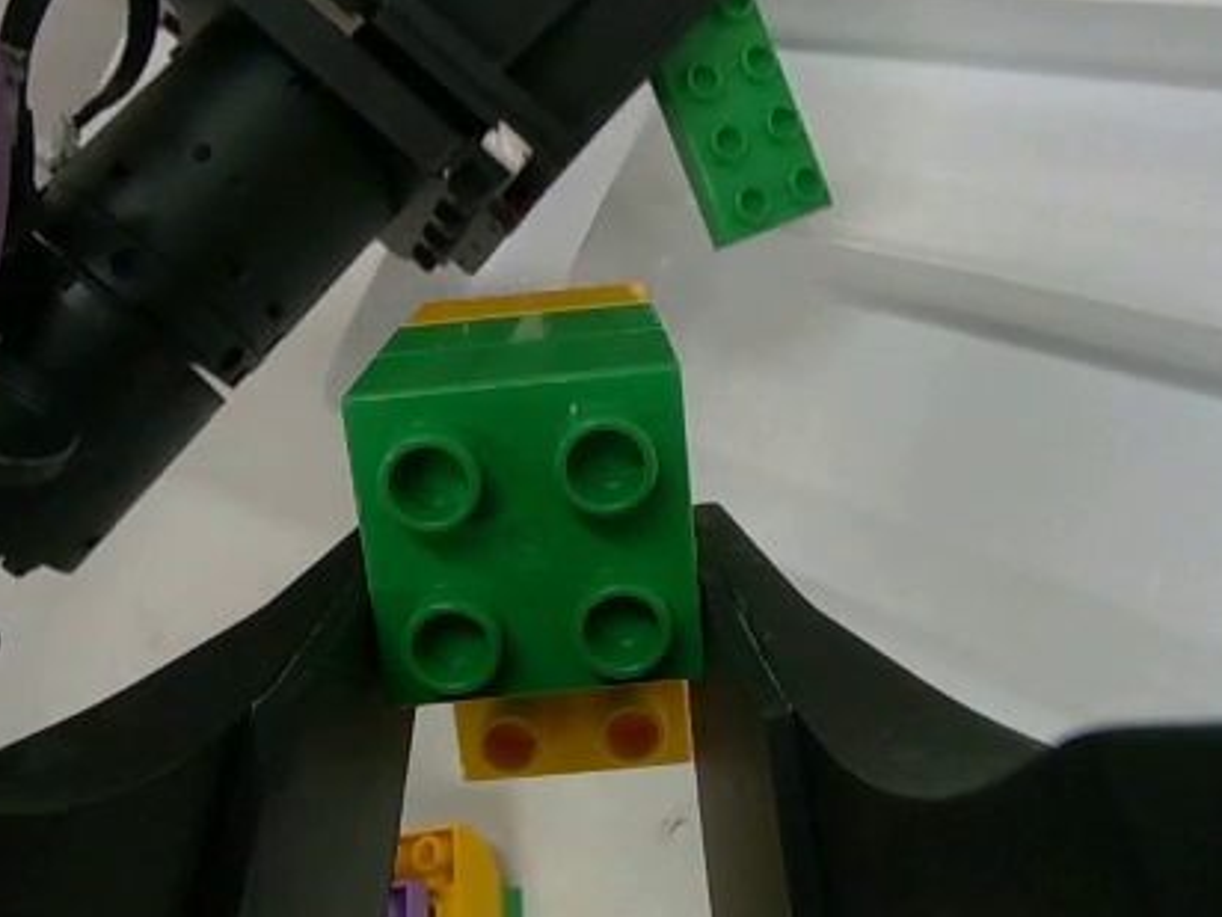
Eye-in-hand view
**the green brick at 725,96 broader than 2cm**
Yes

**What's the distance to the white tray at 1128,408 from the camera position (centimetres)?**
~28.8cm

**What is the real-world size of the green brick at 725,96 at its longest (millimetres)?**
~51mm

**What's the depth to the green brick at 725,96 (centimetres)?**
~28.1cm

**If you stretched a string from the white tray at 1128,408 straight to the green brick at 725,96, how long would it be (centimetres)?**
~12.6cm

